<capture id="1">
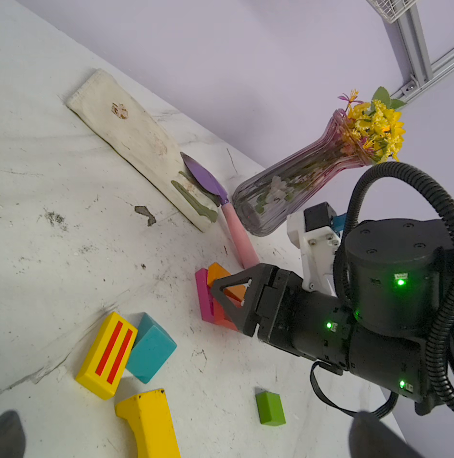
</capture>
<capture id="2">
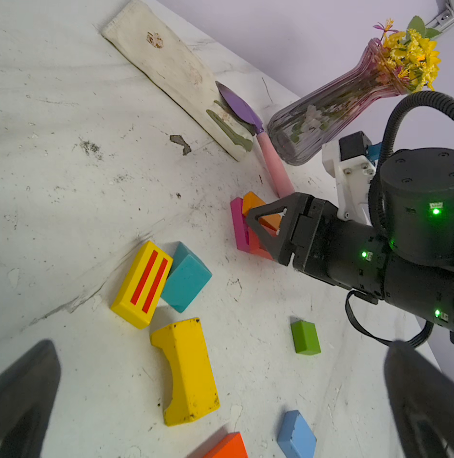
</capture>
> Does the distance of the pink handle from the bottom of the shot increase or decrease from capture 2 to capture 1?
decrease
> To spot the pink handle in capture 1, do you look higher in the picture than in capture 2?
no
